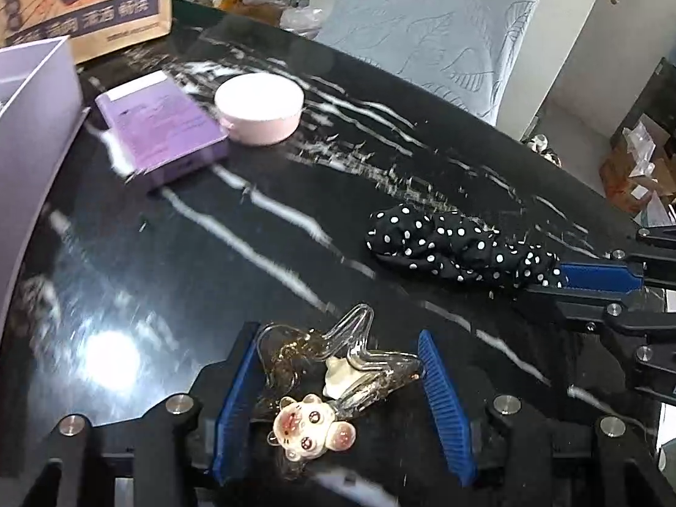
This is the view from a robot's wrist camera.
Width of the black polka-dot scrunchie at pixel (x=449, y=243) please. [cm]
3.1 centimetres

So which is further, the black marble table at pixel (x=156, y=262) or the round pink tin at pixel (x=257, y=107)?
the round pink tin

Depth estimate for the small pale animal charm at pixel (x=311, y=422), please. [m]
0.092 metres

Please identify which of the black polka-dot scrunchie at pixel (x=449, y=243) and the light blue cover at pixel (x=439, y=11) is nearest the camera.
the black polka-dot scrunchie

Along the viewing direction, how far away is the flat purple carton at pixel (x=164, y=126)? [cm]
17.9 centimetres

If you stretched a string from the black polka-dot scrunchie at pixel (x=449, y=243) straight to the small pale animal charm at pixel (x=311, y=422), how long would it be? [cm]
9.7 centimetres

